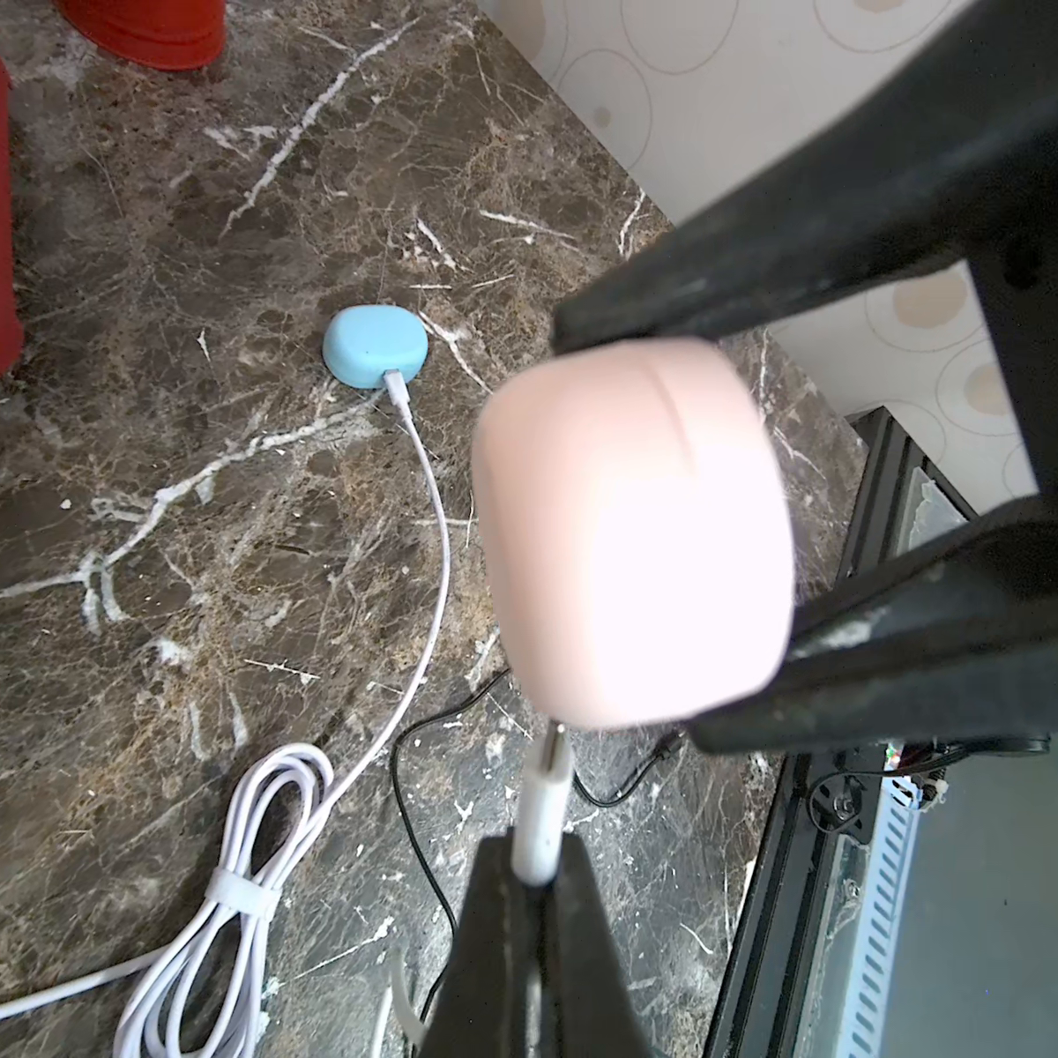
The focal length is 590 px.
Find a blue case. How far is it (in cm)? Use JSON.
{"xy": [377, 345], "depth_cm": 33.4}
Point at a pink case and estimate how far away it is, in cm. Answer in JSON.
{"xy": [630, 532], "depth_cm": 5.4}
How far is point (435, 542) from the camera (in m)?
0.344
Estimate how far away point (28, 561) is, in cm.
25.1
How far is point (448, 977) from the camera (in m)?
0.065
